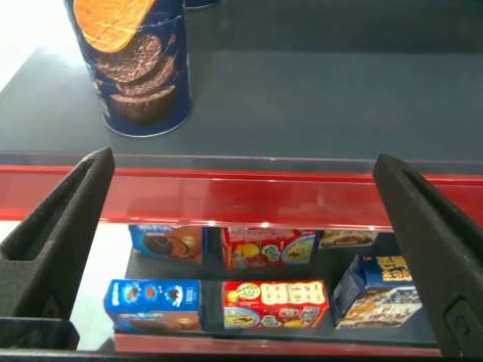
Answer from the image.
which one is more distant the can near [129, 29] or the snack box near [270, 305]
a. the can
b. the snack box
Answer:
b
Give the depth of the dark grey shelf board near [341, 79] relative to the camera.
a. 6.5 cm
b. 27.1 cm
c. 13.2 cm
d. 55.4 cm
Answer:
b
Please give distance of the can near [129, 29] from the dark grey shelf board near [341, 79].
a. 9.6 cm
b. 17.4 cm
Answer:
b
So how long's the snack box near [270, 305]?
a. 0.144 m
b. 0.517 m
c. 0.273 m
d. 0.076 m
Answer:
a
